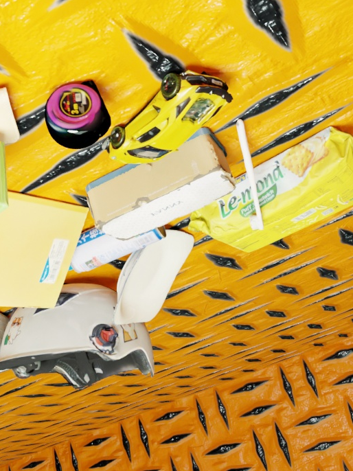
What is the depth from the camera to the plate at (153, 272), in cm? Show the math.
Edges: (172, 229), (122, 325)
True span across the view ≈ 16.7 cm
Span in pixels = √((172 - 122)² + (325 - 229)²) = 108 px
Focal length ≈ 630 px
Depth = focal length · true span / span in pixels = 630 · 16.7 / 108 = 97.4 cm
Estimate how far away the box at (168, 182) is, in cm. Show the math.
Edges: (93, 219), (225, 155)
True span across the view ≈ 17.6 cm
Span in pixels = √((225 - 93)² + (219 - 155)²) = 147 px
Depth = focal length · true span / span in pixels = 630 · 17.6 / 147 = 75.4 cm
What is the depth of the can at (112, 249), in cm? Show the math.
Edges: (70, 266), (163, 228)
True span across the view ≈ 13.7 cm
Span in pixels = √((163 - 70)² + (266 - 228)²) = 100 px
Depth = focal length · true span / span in pixels = 630 · 13.7 / 100 = 86.3 cm
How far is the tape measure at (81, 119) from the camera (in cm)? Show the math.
Edges: (76, 82), (76, 149)
True span across the view ≈ 6.1 cm
Span in pixels = 149 - 82 = 67 px
Depth = focal length · true span / span in pixels = 630 · 6.1 / 67 = 57.4 cm
